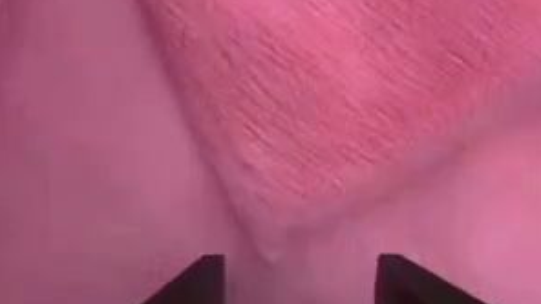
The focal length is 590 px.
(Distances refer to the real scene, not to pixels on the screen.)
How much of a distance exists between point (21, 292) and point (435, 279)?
0.235ft

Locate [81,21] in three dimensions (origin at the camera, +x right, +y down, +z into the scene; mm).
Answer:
(-39, -27, 121)

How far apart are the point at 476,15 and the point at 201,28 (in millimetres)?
62

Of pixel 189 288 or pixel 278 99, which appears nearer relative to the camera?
pixel 189 288

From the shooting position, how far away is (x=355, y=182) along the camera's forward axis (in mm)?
121

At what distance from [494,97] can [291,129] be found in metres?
0.05

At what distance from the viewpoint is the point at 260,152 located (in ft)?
0.39

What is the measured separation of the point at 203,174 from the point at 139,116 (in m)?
0.02

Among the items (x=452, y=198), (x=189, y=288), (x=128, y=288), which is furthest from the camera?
(x=452, y=198)

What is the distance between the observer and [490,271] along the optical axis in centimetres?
12.5

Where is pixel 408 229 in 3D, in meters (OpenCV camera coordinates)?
(0.029, 0.016, 0.125)

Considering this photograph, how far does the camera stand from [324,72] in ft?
0.42

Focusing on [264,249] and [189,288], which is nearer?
[189,288]

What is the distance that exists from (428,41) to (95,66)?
7.2 cm

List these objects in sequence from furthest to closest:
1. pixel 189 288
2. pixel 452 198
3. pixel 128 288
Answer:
pixel 452 198, pixel 128 288, pixel 189 288

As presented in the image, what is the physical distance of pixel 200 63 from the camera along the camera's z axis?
12.2 cm

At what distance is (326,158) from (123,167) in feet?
0.13

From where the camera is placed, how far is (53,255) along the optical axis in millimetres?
107

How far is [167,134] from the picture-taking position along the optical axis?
118mm

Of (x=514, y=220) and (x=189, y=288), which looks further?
(x=514, y=220)

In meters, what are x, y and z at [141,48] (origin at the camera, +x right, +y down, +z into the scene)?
(-0.026, -0.021, 0.122)

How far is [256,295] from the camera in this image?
11.4 centimetres

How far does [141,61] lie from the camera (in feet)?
0.40
